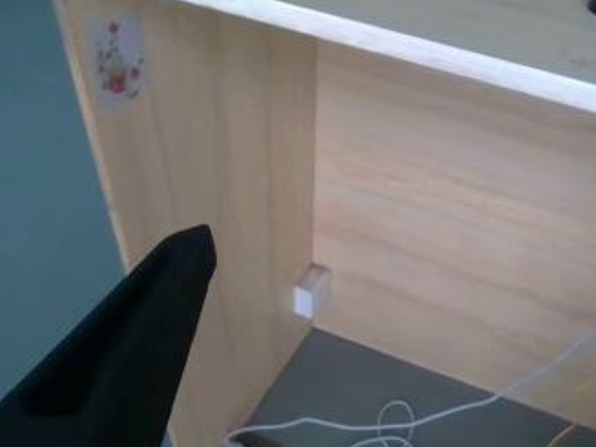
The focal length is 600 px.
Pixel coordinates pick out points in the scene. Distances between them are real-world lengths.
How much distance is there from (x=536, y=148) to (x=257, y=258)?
1.613ft

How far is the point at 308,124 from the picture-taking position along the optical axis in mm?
1047

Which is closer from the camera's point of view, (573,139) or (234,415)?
(573,139)

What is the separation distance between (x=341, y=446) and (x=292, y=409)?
0.134 meters

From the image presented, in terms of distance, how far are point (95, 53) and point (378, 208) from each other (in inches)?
25.30

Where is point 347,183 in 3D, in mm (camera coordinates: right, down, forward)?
(96, -73, 1125)

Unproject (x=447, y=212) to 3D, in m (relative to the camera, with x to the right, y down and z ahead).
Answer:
(0.269, -0.020, 1.055)

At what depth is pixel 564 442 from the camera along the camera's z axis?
114.9 cm

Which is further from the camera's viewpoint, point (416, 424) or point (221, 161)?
point (416, 424)

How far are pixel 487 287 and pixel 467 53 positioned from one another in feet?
2.663

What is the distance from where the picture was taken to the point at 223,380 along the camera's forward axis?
3.594 ft

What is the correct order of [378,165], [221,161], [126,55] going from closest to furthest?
[126,55] → [221,161] → [378,165]

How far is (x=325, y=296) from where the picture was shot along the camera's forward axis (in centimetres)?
129.3

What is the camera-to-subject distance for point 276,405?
50.67 inches

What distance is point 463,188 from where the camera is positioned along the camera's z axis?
1.011 m

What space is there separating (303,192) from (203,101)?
1.290 ft

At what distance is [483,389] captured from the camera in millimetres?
1266

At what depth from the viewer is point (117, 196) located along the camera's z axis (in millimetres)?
679

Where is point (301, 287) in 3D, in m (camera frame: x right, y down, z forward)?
(0.014, 0.131, 1.248)

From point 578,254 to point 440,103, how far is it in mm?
352

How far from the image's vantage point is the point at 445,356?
1271 mm

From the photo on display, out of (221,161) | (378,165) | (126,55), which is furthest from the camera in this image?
(378,165)
